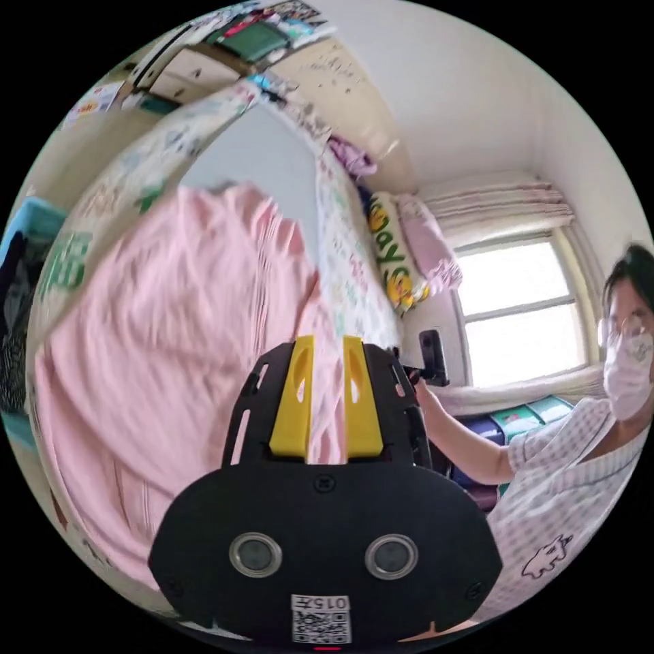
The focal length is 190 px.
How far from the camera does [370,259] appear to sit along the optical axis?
4.288ft

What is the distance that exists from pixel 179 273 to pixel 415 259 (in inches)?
57.13

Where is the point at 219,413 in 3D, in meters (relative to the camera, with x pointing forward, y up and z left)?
(0.269, -0.133, 0.182)

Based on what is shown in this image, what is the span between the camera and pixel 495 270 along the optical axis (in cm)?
162.1

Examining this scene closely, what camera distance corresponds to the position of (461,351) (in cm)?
160.9

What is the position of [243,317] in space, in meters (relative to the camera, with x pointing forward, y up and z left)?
(0.351, 0.030, 0.169)

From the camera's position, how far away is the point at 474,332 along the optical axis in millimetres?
1706

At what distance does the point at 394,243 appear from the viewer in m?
1.343

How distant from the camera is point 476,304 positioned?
5.675ft

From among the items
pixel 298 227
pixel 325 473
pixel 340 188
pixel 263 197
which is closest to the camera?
pixel 325 473

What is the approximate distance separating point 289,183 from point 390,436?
0.825m

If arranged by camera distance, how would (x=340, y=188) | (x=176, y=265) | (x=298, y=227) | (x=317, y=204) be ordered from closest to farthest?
(x=176, y=265) < (x=298, y=227) < (x=317, y=204) < (x=340, y=188)

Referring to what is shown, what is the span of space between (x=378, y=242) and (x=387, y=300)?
48.9 centimetres

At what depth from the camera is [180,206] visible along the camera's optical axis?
24.1 centimetres

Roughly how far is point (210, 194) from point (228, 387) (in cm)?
40.6

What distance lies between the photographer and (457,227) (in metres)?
1.607

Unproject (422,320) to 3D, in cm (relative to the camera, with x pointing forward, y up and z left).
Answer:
(180.4, 13.0, -94.1)

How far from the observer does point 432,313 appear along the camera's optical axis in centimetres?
176.3

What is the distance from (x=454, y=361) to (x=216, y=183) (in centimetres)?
208.1

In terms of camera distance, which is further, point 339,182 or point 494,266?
point 494,266

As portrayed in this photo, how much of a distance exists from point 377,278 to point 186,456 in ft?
4.659

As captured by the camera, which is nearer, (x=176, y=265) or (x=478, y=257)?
(x=176, y=265)
